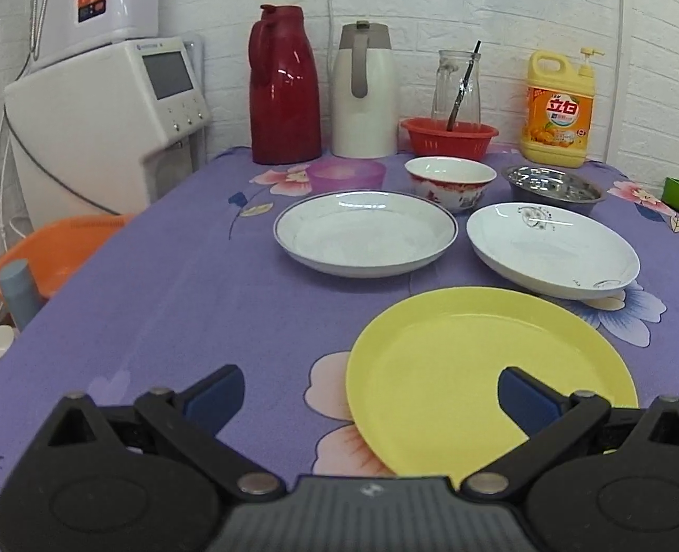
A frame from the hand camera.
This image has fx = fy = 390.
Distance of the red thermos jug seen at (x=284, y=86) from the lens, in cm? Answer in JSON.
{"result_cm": 64.1}
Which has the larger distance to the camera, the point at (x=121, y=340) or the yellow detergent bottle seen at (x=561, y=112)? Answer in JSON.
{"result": "yellow detergent bottle seen at (x=561, y=112)"}
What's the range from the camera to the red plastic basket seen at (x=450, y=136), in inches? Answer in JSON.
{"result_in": 24.4}
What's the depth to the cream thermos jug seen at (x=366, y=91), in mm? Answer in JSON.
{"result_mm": 609}
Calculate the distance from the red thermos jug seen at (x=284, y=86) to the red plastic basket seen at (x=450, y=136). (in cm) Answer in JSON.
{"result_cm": 30.7}
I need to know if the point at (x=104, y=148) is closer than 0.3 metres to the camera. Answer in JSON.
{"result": false}
